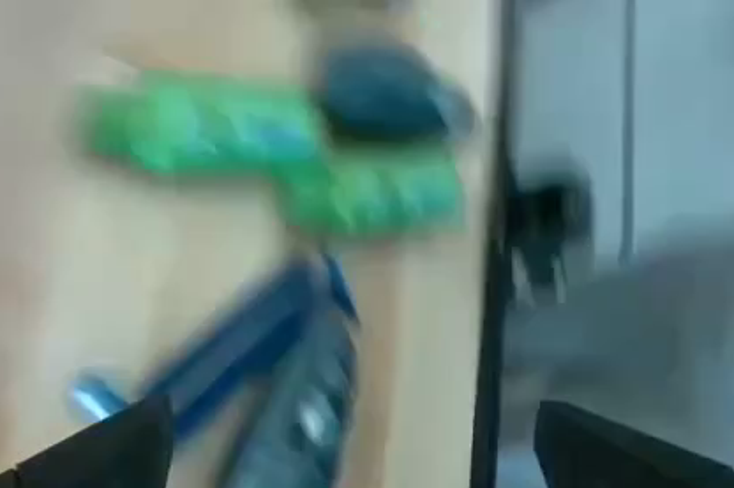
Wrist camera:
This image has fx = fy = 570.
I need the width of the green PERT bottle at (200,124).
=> 0.044 meters
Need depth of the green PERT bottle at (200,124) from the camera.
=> 0.252 meters
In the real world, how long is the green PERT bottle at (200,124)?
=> 0.114 meters
